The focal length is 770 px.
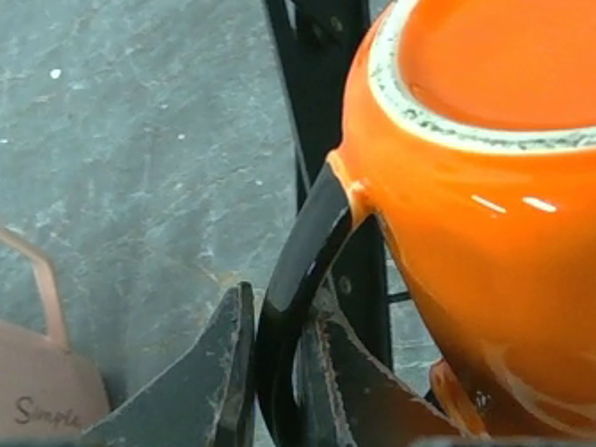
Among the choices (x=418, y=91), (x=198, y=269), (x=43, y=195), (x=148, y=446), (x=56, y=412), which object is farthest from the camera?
(x=43, y=195)

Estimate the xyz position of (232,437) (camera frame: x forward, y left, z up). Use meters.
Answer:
(0.080, 0.007, -0.022)

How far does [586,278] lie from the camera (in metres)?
0.083

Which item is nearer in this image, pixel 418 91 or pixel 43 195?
pixel 418 91

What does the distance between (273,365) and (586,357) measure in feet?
0.127

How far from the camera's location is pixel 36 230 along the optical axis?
0.429m

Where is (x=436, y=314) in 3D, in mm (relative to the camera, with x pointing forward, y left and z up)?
(104, -19, -12)

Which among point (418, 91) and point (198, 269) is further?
point (198, 269)

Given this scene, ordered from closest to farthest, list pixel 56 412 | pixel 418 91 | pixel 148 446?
pixel 148 446
pixel 418 91
pixel 56 412

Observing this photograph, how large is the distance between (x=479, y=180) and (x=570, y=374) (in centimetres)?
2.7

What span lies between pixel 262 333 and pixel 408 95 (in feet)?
0.138

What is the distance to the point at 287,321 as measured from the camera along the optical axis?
118mm

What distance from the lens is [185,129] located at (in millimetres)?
383

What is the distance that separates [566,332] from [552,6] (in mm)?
46

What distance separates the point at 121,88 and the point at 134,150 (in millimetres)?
46

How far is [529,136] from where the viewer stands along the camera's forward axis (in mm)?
85

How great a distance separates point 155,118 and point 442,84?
313 millimetres

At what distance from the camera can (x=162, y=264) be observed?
361 mm

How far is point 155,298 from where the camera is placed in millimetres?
357

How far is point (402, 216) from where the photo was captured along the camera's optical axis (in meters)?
0.098

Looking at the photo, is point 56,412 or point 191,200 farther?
point 191,200

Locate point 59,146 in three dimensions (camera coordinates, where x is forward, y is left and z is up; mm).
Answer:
(443, 138, 44)

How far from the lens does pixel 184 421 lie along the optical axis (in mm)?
82
